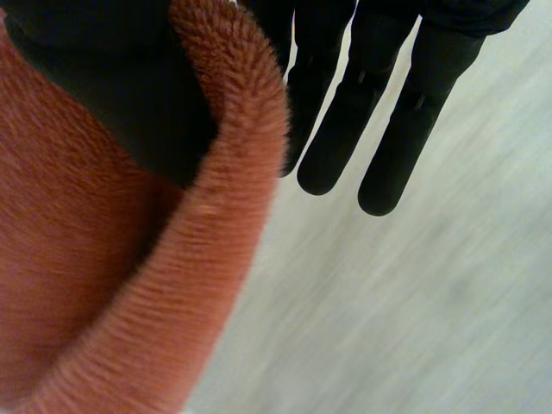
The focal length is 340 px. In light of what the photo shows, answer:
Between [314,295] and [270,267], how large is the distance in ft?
0.29

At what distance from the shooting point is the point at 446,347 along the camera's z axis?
0.45 meters

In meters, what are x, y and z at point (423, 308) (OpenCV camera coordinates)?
(0.208, 0.144, 0.468)

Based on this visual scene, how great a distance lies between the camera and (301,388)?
0.50m

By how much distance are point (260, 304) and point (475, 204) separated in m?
0.36

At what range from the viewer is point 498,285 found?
0.44 metres

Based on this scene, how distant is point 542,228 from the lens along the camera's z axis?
1.446 ft

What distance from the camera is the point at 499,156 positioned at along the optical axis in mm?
485

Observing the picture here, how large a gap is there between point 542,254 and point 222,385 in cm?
49.8

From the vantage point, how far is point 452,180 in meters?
0.50

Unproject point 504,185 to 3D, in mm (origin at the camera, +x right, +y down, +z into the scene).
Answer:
(324, -26, 472)

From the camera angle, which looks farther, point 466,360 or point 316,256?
point 316,256

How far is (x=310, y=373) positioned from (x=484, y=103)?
483mm

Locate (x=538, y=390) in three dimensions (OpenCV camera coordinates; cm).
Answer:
(31.2, 21.9, 39.7)

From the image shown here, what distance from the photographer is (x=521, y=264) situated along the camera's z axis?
438mm

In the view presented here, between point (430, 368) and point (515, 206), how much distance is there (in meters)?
0.25

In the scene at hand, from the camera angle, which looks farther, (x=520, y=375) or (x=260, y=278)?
(x=260, y=278)

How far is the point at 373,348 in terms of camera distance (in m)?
0.48

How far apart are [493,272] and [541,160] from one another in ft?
0.56

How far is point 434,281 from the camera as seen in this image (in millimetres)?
472
